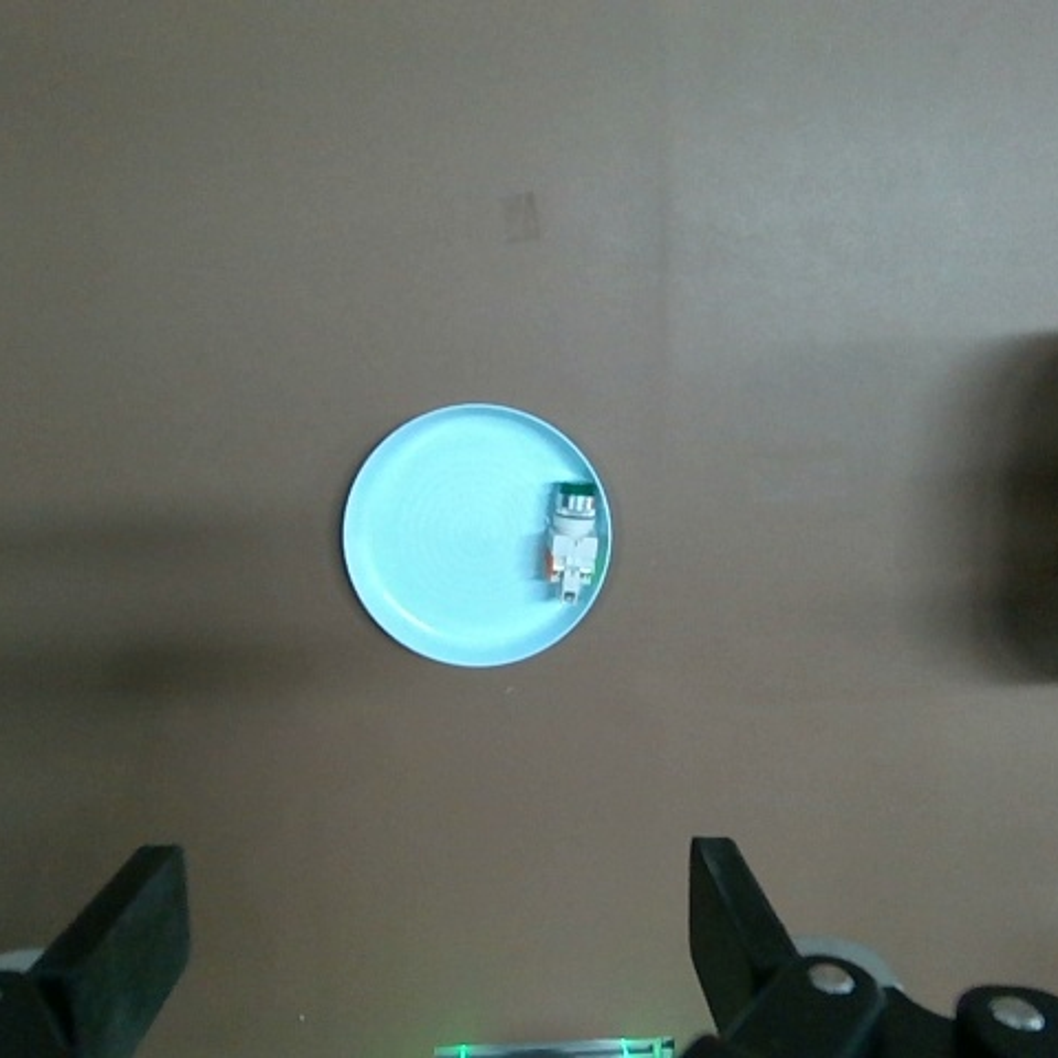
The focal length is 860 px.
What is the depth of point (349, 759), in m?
0.640
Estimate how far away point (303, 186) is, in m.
0.556
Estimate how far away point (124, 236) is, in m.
0.561
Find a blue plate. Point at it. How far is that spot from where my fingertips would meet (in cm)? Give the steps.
Where the fingertips would meet: at (442, 861), depth ≈ 16.4 cm
Blue plate: at (448, 505), depth ≈ 59.8 cm
Forward = object depth - fingertip depth = 59.8 - 16.4 = 43.4 cm
Right of the fingertips ≈ -2.3 cm
Down from the fingertips ≈ -8.5 cm
Straight-line distance = √(forward² + right² + down²) = √(43.4² + (-2.3)² + (-8.5)²) = 44.3 cm
